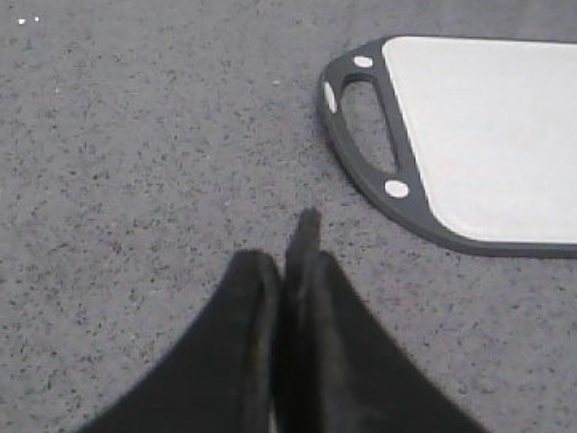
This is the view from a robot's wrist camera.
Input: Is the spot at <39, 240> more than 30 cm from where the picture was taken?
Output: Yes
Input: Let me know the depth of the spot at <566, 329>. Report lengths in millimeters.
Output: About 419 mm from the camera.
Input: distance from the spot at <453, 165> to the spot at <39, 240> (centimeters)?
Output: Around 25.7 cm, point to point.
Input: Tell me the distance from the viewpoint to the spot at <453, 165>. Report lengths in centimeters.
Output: Its depth is about 50.6 cm.
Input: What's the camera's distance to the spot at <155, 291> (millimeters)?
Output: About 415 mm.
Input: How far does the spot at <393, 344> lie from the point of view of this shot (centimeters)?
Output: About 9.4 cm from the camera.
